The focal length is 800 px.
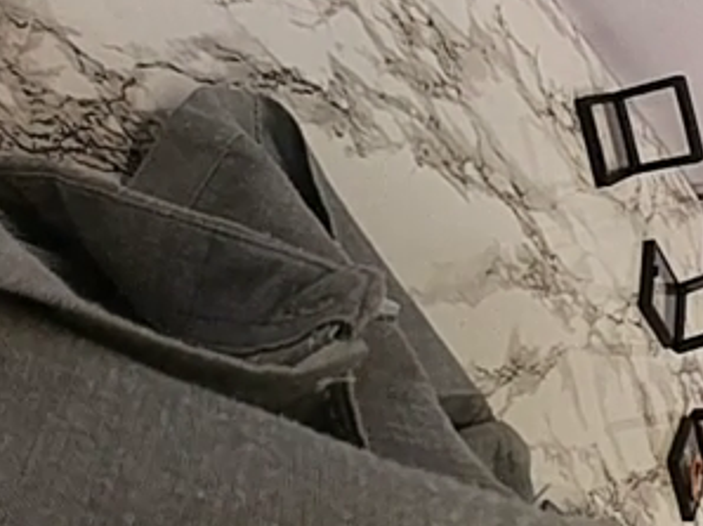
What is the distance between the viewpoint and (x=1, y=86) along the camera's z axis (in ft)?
0.728

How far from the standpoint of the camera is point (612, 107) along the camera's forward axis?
0.606 m

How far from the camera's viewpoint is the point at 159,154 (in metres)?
0.246

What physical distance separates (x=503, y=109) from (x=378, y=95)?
0.419ft

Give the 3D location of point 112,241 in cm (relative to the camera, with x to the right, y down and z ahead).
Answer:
(-5.9, -0.6, 19.0)

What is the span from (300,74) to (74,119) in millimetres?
117

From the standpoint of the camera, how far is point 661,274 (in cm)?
64.5

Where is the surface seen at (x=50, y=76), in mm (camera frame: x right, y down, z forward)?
(-96, -58, 236)

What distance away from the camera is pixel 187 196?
9.14 inches

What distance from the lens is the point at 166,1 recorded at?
27.8 centimetres

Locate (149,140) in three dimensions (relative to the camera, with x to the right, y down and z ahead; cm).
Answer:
(-6.9, -4.2, 26.5)

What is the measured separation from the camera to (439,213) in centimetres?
39.7

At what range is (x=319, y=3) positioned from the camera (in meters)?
0.349

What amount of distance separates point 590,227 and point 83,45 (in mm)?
401

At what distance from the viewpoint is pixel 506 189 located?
18.04 inches

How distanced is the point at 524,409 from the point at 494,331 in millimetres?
51

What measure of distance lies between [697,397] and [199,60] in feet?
1.964
